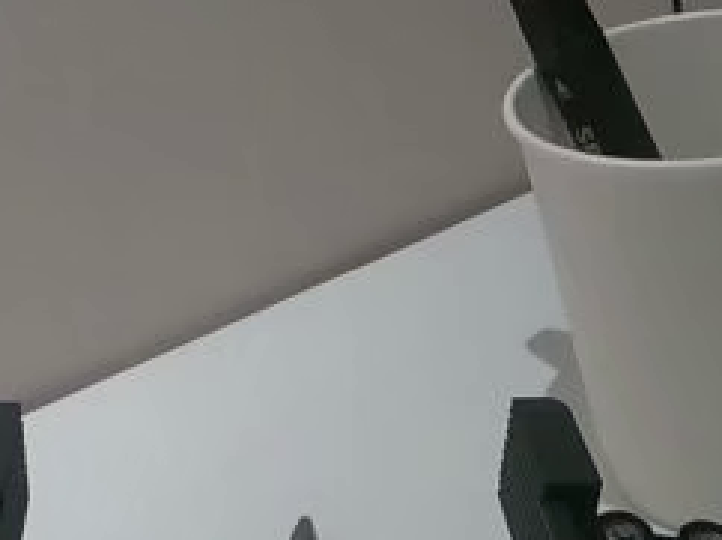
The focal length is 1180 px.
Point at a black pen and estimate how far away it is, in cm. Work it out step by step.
Position in the image: (589, 99)
Edge pixels: (531, 54), (596, 24)
Span in the image = sqrt((596 - 531)^2 + (54 - 24)^2) = 72 px
True span ≈ 1.7 cm
Distance from the camera = focal length * true span / span in the image = 1180 * 1.7 / 72 = 27.9 cm
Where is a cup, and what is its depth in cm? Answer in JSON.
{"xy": [720, 267], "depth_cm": 25.0}
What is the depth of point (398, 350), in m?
0.405
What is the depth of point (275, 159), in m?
0.439
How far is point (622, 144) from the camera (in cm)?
29.3
